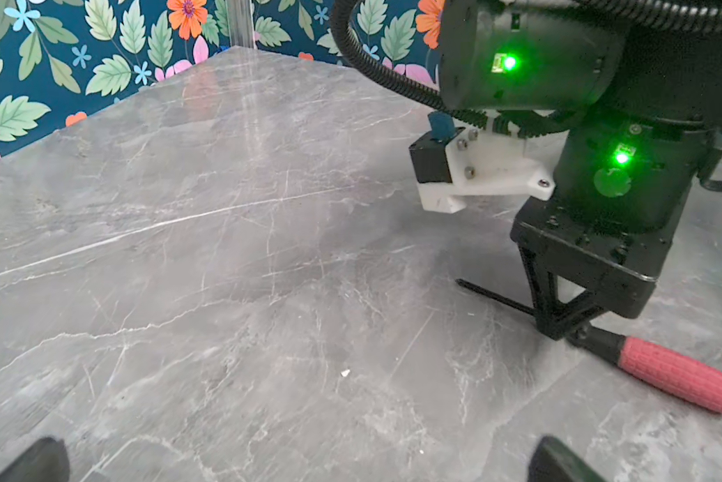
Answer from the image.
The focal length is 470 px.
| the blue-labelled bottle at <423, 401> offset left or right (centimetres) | No blue-labelled bottle in view. |
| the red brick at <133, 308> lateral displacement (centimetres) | Red brick not found. |
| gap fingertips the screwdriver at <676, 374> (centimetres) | 27.9 |
